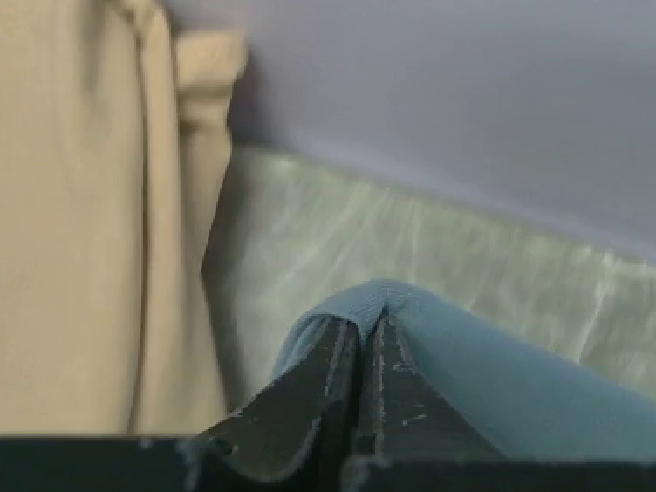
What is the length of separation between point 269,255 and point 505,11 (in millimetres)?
138

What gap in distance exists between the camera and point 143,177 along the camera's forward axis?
0.21 meters

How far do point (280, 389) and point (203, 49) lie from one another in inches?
6.49

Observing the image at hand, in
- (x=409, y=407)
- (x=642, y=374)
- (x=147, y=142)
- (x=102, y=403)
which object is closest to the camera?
(x=409, y=407)

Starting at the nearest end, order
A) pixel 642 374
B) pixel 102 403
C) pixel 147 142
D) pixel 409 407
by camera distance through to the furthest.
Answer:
1. pixel 409 407
2. pixel 102 403
3. pixel 147 142
4. pixel 642 374

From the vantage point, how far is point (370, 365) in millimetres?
110

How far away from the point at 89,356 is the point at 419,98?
13.5 cm

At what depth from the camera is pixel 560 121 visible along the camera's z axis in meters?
0.22

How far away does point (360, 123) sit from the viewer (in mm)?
269

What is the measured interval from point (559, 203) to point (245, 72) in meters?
0.14

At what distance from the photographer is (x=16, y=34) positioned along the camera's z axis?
8.73 inches

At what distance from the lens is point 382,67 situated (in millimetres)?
229

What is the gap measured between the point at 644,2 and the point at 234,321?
0.597 ft

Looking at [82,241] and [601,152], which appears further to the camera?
[601,152]

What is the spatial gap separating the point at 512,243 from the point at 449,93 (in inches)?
3.18

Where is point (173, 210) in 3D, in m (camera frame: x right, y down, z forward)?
(-0.046, -0.011, 0.213)

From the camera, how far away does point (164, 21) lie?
22.9cm

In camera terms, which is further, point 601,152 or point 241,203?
point 241,203

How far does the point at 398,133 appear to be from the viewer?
0.27 metres

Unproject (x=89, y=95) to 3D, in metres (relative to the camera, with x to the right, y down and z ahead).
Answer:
(-0.071, -0.045, 0.212)

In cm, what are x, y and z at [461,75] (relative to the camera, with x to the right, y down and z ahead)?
(4.3, -5.5, 21.8)

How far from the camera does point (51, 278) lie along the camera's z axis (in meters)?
0.20
